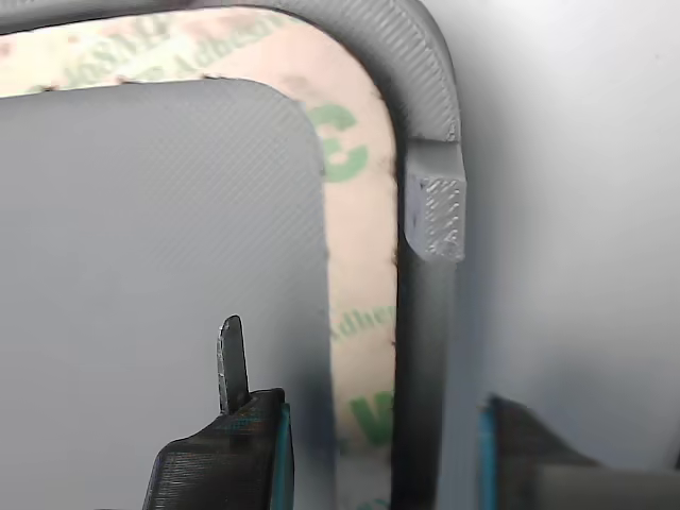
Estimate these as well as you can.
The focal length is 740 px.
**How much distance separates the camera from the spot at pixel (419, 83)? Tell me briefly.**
It's roughly 11.6 centimetres from the lens.

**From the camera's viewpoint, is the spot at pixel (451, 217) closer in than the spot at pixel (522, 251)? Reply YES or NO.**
YES

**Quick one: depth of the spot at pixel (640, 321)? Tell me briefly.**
It's 17.9 centimetres away.

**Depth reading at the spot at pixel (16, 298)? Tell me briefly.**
It's roughly 14.7 centimetres from the lens.

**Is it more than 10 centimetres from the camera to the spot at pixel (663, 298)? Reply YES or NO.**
YES

